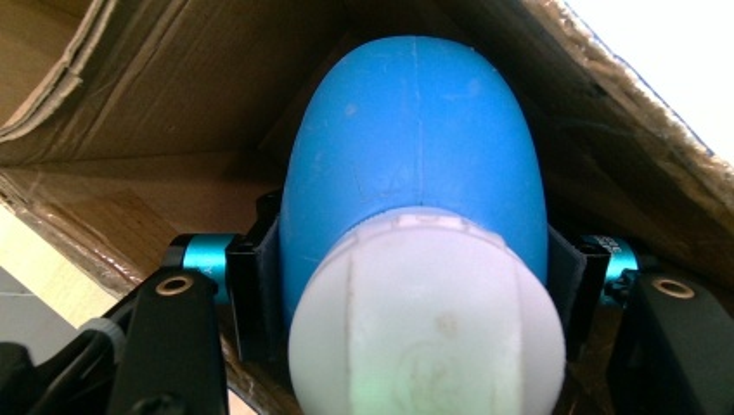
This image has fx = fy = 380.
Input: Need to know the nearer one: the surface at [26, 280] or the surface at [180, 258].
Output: The surface at [180, 258].
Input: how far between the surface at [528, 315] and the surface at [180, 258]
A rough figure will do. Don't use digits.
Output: Sixty-seven millimetres.
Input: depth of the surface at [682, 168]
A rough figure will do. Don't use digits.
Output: Sixty-nine millimetres.
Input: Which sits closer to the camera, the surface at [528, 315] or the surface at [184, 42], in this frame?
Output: The surface at [528, 315].
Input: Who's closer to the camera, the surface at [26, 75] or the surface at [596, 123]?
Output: The surface at [596, 123].
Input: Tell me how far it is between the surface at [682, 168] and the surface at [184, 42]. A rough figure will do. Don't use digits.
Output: One hundred seventeen millimetres.
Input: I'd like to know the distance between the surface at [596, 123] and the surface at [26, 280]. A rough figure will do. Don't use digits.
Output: Three hundred seventy-one millimetres.
